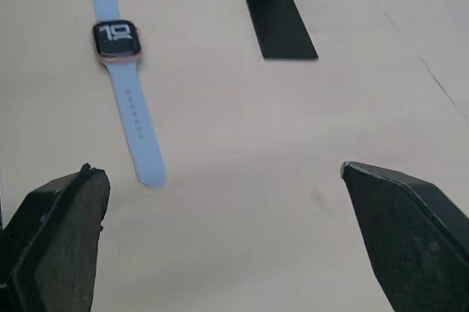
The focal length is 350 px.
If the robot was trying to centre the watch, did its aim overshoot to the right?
yes
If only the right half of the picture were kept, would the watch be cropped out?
yes
